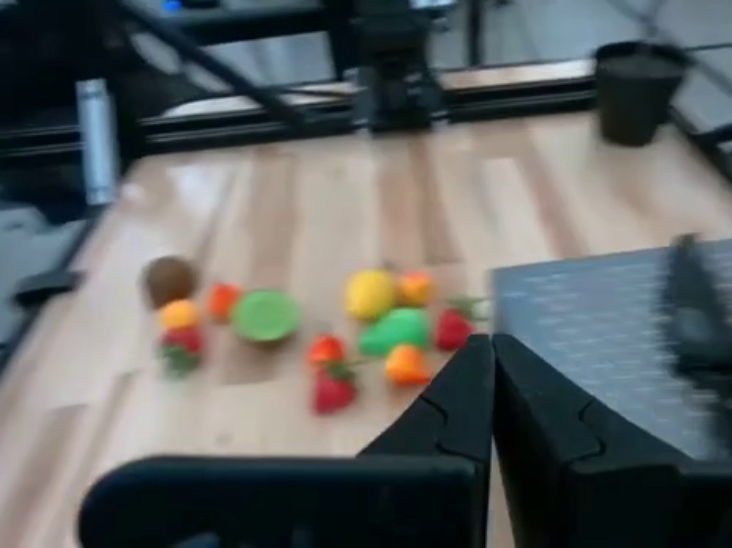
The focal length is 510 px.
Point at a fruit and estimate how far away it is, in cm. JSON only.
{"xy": [399, 328], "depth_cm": 42.2}
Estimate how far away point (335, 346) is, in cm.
40.4
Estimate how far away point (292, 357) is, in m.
0.43
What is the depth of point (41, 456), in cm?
37.1
